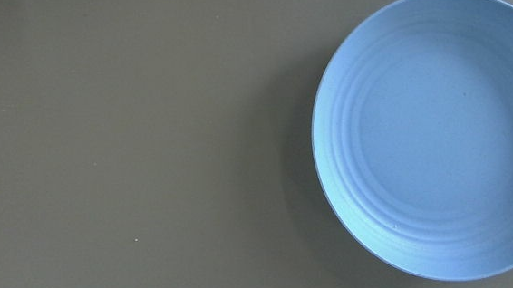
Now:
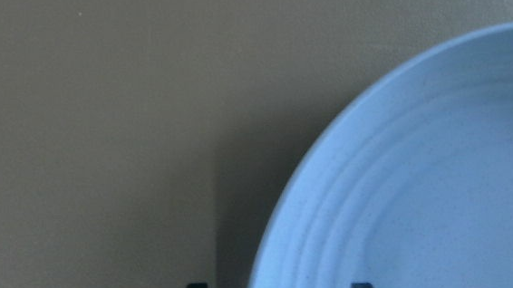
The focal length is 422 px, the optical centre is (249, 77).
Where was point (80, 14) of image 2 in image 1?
[217, 17]
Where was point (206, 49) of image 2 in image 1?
[276, 26]
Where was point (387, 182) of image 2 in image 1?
[369, 77]
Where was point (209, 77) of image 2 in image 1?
[280, 39]
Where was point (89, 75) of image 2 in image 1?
[225, 44]
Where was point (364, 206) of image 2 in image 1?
[360, 89]
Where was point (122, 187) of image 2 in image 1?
[247, 93]
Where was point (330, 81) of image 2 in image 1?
[336, 34]
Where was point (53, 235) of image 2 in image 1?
[218, 118]
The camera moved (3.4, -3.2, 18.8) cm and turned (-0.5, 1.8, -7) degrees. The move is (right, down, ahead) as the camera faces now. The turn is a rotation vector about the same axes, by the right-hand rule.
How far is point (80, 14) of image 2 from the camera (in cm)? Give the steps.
Same point in image 1: (217, 17)
Lens distortion: small
Corrected for the turn = (217, 17) rotated by (0.5, -1.8, 7) degrees = (211, 9)
Shift in x = 211 - 80 = 131 px
Pixels from centre = 211 - 249 = -38 px
Depth = (focal length · move right - pixels from centre · move ahead) / shift = (422 · 3.4 - (-38) · 18.8) / 131 = (1434.8 - (-714.4)) / 131 = 2149.2 / 131 = 16.4 cm
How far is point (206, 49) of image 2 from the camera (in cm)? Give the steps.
Same point in image 1: (276, 26)
Lens distortion: small
Corrected for the turn = (276, 26) rotated by (0.5, -1.8, 7) degrees = (269, 25)
Shift in x = 269 - 206 = 63 px
Pixels from centre = 269 - 249 = 20 px
Depth = (focal length · move right - pixels from centre · move ahead) / shift = (422 · 3.4 - 20 · 18.8) / 63 = (1434.8 - 376) / 63 = 1058.8 / 63 = 16.8 cm
